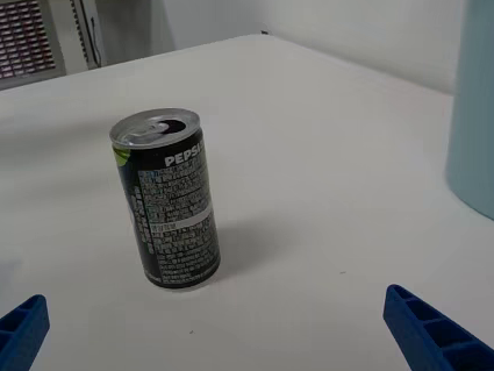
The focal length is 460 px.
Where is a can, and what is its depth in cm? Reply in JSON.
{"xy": [167, 197], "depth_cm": 25.7}
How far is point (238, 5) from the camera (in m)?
0.960
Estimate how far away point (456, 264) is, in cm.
28.1
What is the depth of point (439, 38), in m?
0.527
